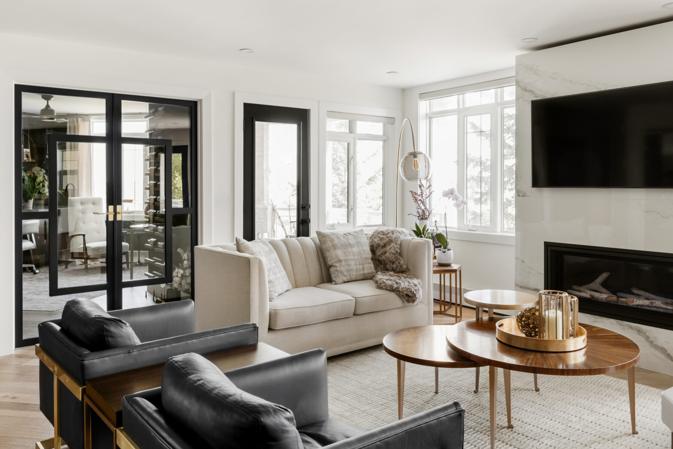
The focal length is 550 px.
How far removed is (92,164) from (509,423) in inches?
150

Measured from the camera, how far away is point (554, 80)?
173 inches

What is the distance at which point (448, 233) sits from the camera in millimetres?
6067

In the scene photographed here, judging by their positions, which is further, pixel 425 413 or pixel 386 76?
pixel 386 76

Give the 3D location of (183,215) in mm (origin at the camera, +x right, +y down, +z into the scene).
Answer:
(-1418, -89, 5164)

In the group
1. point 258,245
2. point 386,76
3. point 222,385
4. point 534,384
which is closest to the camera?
point 222,385

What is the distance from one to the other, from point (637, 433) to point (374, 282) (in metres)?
2.17

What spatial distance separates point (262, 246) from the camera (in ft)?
13.8

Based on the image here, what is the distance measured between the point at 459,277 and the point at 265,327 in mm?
2434

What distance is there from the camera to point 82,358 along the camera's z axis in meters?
2.02

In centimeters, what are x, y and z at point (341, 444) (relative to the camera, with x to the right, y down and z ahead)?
(1, 51, 127)

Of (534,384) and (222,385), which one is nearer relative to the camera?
(222,385)

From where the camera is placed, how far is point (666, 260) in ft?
12.4

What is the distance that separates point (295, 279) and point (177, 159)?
168 centimetres

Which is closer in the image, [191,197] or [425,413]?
[425,413]

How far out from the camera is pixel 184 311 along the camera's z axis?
9.43ft

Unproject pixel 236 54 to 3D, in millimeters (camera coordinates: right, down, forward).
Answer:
(-878, -1502, 4845)

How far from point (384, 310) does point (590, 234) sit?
170 centimetres

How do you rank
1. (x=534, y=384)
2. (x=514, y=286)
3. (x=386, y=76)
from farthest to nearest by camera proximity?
(x=386, y=76) > (x=514, y=286) > (x=534, y=384)

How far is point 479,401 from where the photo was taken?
3220 millimetres

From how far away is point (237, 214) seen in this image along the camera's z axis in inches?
210

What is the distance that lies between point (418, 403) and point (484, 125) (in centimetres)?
345

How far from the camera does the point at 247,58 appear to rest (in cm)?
502
